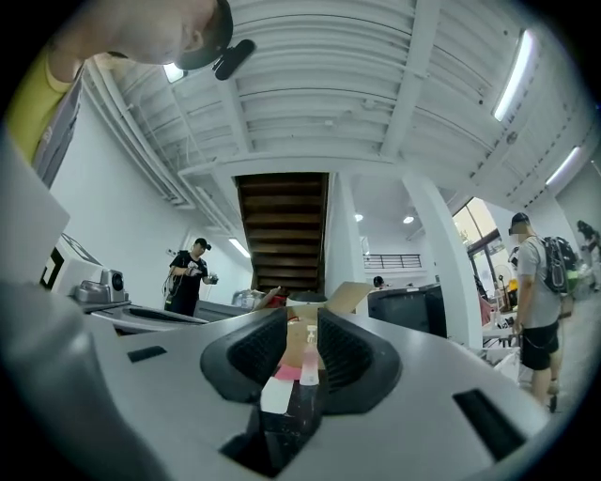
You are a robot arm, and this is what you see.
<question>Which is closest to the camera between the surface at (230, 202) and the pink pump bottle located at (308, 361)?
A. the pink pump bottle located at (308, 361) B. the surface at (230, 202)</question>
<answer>A.</answer>
